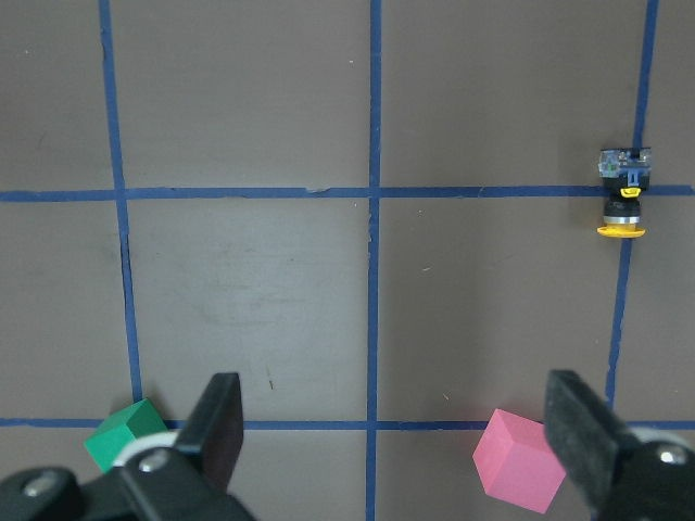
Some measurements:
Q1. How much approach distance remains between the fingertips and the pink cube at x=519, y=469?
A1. That'd be 26.1 cm.

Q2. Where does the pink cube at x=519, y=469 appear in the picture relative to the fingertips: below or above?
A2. In the picture, the pink cube at x=519, y=469 is below the fingertips.

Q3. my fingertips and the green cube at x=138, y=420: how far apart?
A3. 40.6 cm, roughly.

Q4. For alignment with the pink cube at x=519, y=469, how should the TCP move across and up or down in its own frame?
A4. To line the gripper up with the pink cube at x=519, y=469 in its own frame, it should move 12.9 cm to the right and 20.7 cm down.

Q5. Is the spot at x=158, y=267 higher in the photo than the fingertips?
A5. Yes.

